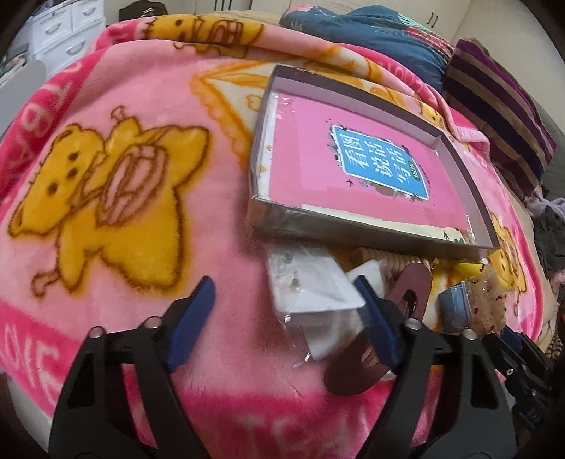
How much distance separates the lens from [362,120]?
0.878 ft

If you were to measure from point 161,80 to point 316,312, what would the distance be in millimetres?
321

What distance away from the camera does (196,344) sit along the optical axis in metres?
0.101

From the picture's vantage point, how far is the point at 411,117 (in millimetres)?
273

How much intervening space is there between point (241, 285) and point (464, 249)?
7.69 inches

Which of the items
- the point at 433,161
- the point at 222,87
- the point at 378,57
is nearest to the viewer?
the point at 222,87

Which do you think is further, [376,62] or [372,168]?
[376,62]

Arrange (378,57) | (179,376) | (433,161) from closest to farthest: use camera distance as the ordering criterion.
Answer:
1. (179,376)
2. (433,161)
3. (378,57)

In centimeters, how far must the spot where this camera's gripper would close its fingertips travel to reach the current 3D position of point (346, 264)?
5.3

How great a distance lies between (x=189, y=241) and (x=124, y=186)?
0.075 metres

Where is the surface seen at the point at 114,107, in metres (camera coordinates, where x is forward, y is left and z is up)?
(0.174, 0.202, 0.142)

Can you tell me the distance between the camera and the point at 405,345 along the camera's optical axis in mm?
63

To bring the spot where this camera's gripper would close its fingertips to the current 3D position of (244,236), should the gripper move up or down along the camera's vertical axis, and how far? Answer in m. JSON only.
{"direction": "up", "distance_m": 0.027}

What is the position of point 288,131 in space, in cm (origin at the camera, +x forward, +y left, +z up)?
(21.0, -0.7, 9.7)

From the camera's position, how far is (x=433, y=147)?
0.991 feet

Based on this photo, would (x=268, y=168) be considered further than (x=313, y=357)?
Yes

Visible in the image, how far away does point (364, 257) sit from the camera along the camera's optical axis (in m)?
0.144

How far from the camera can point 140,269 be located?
110 millimetres

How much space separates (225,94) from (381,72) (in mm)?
361

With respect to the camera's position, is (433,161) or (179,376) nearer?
(179,376)

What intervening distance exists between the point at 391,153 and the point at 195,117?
0.231 meters

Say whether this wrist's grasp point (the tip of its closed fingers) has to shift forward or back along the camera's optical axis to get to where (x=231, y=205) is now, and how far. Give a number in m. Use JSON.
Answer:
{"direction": "forward", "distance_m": 0.025}

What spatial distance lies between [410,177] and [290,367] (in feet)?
0.772

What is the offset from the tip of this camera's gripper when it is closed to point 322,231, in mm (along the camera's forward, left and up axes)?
(1, -25, 31)

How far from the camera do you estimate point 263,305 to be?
123mm

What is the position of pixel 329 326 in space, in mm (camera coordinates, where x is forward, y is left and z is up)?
(104, -25, -53)

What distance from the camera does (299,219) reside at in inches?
4.79
